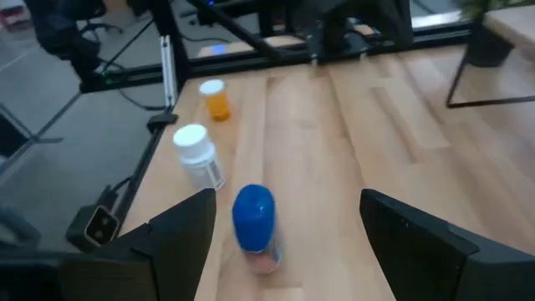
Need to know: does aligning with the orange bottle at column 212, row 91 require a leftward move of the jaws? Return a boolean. true
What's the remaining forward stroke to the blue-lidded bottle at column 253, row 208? 12.0cm
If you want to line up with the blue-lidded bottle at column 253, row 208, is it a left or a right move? left
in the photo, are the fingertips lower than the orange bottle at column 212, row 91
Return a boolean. true
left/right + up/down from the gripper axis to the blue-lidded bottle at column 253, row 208 left by 2.2cm / down by 8.0cm
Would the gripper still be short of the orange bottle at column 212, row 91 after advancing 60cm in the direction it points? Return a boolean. false
